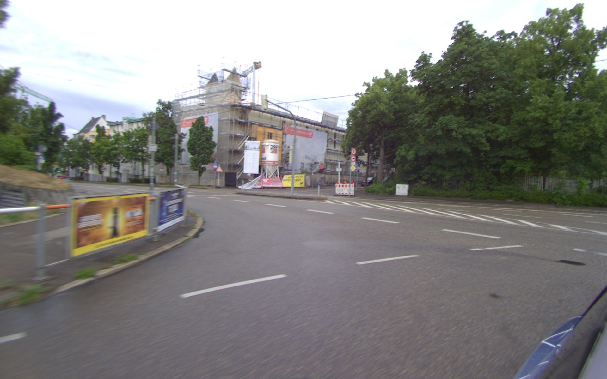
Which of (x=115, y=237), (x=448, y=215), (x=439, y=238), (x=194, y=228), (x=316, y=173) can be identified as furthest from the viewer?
(x=316, y=173)

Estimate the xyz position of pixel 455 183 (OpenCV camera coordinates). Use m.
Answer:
(14.64, -0.20, 29.46)

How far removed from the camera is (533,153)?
88.2 feet

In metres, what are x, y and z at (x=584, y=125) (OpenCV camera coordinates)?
(18.22, -3.70, 20.09)

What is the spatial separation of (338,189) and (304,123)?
29747 mm

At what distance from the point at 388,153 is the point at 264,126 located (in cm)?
1974

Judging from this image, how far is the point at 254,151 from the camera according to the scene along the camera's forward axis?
1679 inches

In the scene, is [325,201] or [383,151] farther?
[383,151]

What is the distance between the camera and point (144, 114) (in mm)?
57544

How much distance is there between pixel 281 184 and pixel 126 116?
153 ft

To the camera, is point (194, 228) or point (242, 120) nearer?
point (194, 228)

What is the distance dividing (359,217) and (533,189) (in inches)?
881

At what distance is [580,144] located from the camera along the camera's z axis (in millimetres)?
20410

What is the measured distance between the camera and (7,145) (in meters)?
21.0

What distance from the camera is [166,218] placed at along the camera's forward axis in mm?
7451

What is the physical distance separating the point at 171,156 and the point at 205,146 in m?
9.22

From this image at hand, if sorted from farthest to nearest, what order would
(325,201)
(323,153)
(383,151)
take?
(323,153), (383,151), (325,201)

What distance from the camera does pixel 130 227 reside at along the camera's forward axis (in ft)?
19.5

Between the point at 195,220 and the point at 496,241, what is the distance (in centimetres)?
825

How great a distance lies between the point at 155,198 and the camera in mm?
6768

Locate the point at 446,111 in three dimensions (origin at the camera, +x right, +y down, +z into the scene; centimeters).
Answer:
(1256, -616, 2676)

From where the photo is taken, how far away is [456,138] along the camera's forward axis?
86.3 ft

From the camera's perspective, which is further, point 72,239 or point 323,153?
point 323,153
